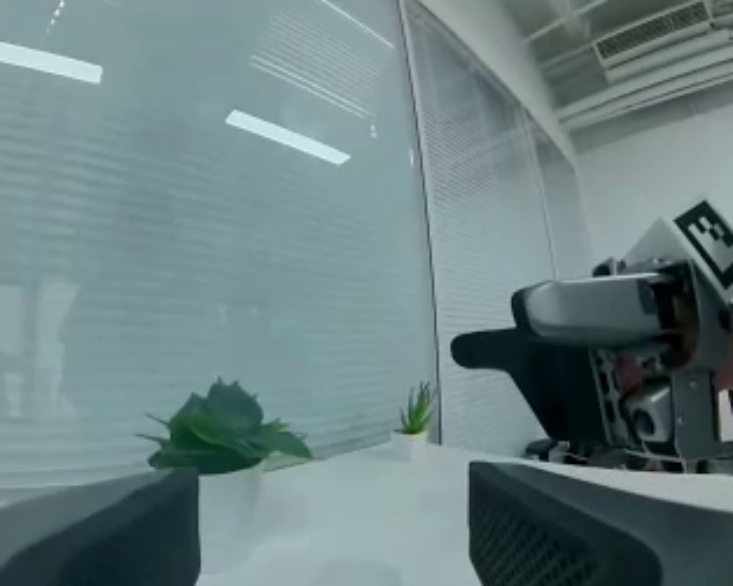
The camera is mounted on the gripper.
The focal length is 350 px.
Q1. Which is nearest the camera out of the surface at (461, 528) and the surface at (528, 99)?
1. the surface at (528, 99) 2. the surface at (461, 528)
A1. 2

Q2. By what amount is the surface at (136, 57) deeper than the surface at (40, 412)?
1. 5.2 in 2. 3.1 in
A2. 1

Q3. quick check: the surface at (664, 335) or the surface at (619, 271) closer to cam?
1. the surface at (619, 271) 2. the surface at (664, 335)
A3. 2

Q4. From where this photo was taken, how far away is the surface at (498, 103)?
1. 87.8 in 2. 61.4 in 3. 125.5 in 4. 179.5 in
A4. 2

